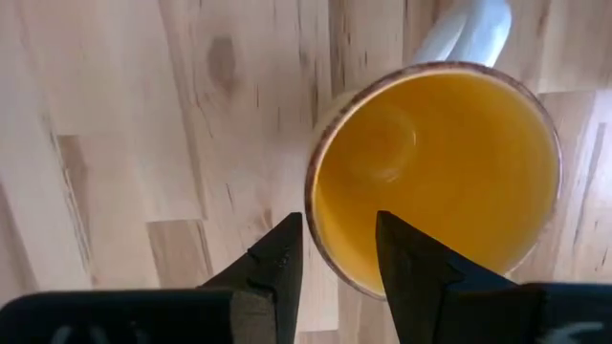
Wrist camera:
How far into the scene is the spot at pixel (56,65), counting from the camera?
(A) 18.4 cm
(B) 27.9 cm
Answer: A
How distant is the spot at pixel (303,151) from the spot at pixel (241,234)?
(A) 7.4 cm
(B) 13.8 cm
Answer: A
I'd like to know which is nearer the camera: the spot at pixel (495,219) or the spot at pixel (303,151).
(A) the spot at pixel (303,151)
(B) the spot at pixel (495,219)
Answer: B
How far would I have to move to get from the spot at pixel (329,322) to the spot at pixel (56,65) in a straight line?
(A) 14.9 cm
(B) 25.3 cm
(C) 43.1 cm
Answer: B
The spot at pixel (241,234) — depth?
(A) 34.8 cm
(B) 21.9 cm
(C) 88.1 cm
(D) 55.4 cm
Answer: B
